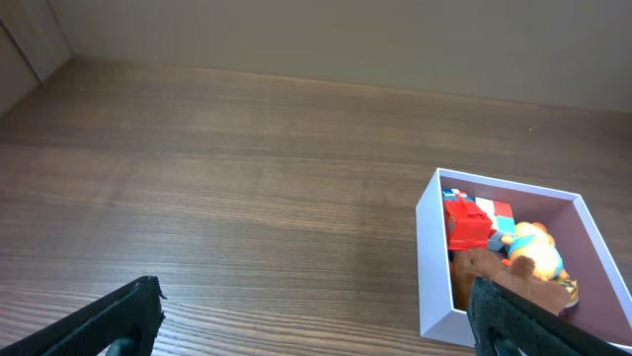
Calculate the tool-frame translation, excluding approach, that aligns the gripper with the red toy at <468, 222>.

right by 17.9 centimeters, then down by 13.9 centimeters

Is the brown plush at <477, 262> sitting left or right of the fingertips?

right

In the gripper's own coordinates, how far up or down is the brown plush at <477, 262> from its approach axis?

down by 17.2 centimeters

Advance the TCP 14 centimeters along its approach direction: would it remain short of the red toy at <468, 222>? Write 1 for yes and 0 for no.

1

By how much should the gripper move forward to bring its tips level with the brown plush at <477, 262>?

21.3 centimeters

